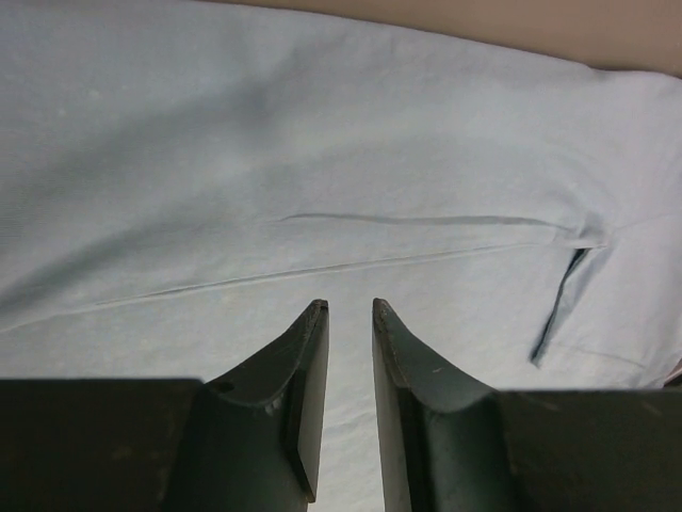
distant one of the spot at (421, 56), the spot at (611, 330): The spot at (611, 330).
nearest pick (the spot at (389, 292), the spot at (28, 90)): The spot at (28, 90).
nearest to cam (the spot at (189, 132)|the spot at (611, 197)): The spot at (189, 132).
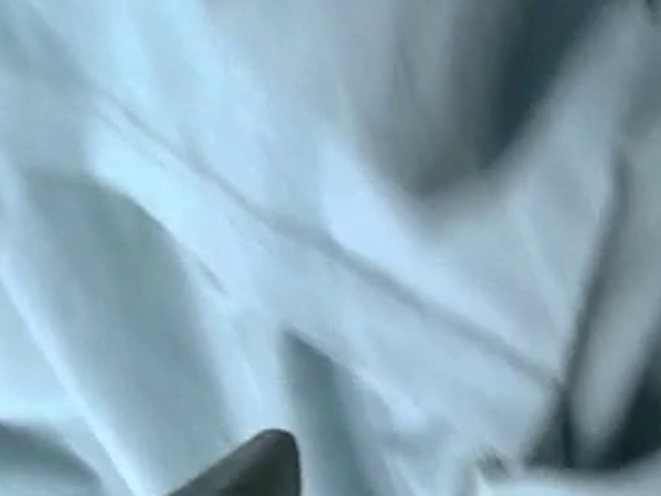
distant one of the spot at (240, 248), the spot at (585, 307): The spot at (240, 248).
nearest pick (the spot at (579, 16), the spot at (117, 142)): The spot at (579, 16).
nearest to cam (the spot at (528, 417)|the spot at (16, 402)): The spot at (528, 417).
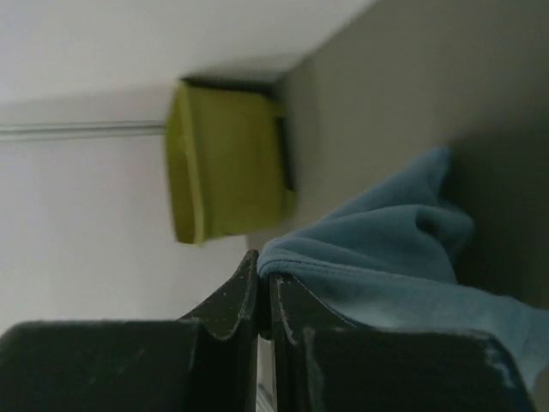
distant one of the spot at (226, 143), the spot at (23, 289): The spot at (23, 289).
nearest pick (the spot at (137, 354), the spot at (307, 299)): The spot at (137, 354).
nearest to cam (the spot at (345, 82)|the spot at (411, 252)): The spot at (411, 252).
